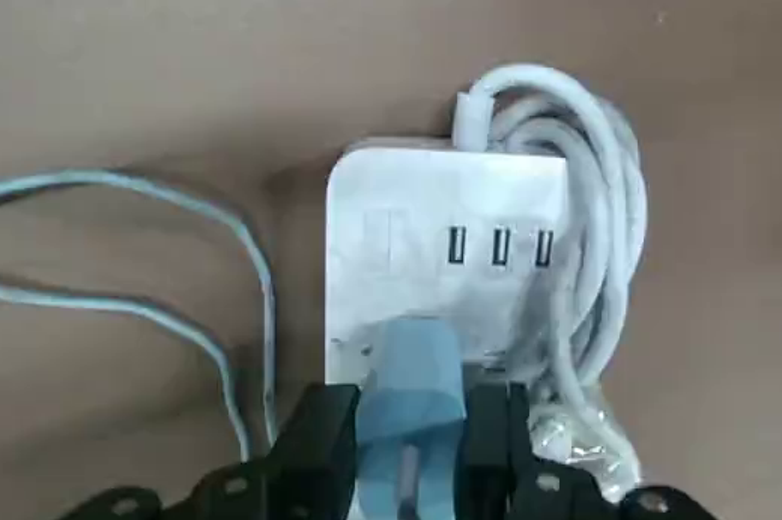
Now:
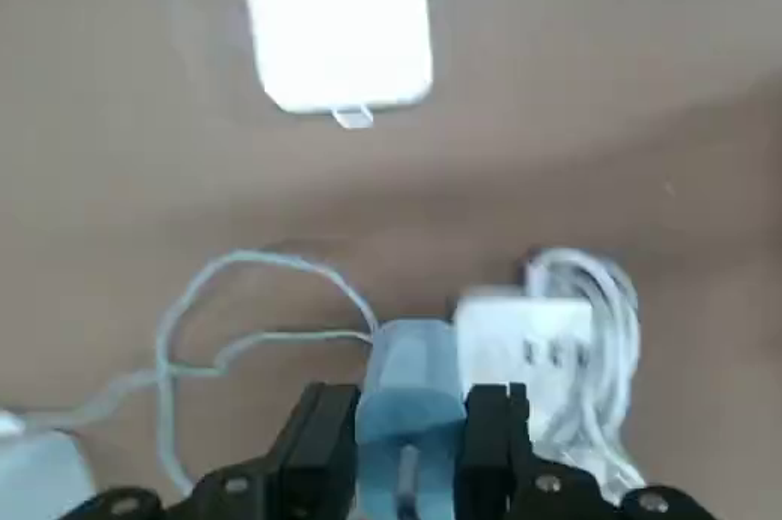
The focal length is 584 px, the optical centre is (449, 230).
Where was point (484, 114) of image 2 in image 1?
out of view
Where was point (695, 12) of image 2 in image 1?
out of view
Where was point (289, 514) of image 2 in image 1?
on the gripper
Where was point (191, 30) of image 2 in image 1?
out of view
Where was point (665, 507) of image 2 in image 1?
on the gripper
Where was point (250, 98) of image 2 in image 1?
out of view
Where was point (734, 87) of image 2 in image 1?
out of view
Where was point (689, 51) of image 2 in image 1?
out of view
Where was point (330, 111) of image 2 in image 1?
out of view
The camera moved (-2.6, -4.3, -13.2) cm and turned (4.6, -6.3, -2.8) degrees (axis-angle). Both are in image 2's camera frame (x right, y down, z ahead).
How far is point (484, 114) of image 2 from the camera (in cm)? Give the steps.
Match in image 1: out of view, so can't triangulate
Depth by eye: about 31.5 cm
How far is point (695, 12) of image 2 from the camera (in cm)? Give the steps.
Match in image 1: out of view, so can't triangulate
Depth by eye: about 32.4 cm
